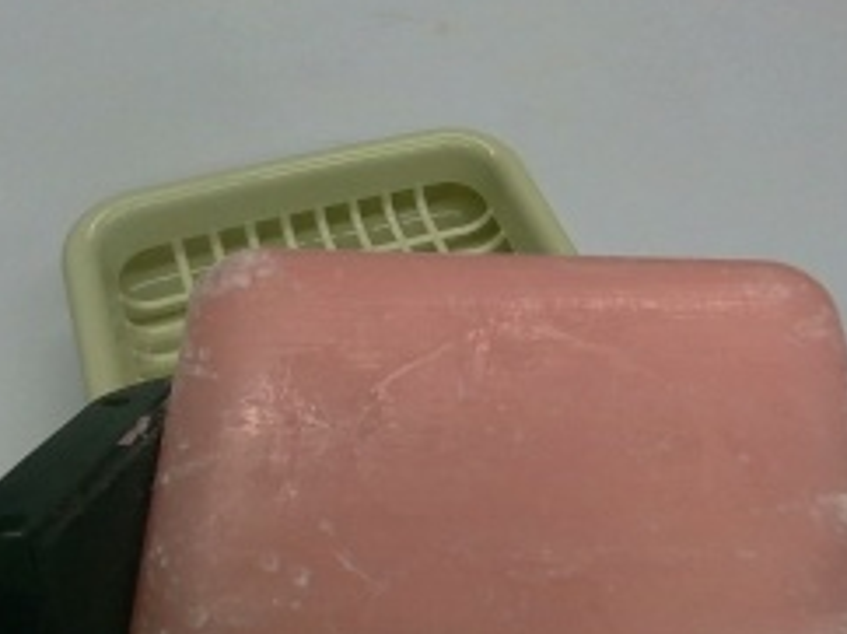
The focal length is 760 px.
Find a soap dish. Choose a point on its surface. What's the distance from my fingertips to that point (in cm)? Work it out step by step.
Where the fingertips would meet: at (492, 425), depth ≈ 11.4 cm
Soap dish: at (428, 190), depth ≈ 21.7 cm
Forward = object depth - fingertip depth = 21.7 - 11.4 = 10.3 cm
Right of the fingertips ≈ -0.9 cm
Down from the fingertips ≈ -6.0 cm
Distance = √(forward² + right² + down²) = √(10.3² + (-0.9)² + (-6.0)²) = 12.0 cm
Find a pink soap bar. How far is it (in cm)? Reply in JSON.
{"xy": [523, 523], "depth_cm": 6.7}
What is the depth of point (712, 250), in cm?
24.4
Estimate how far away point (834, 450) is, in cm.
7.2
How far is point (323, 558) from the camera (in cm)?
6.5
